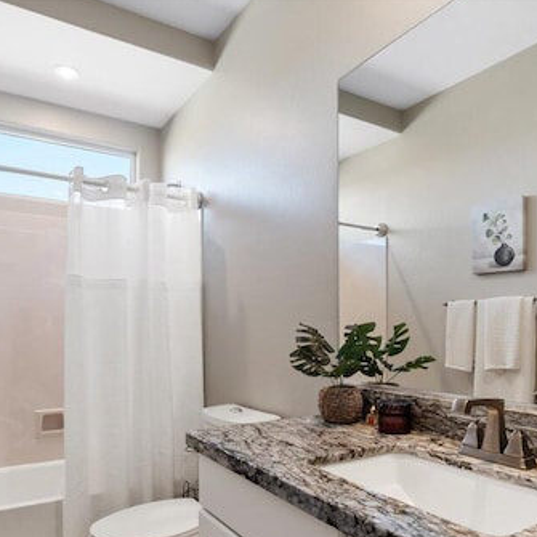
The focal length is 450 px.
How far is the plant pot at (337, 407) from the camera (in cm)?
137.0
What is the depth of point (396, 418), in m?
1.257
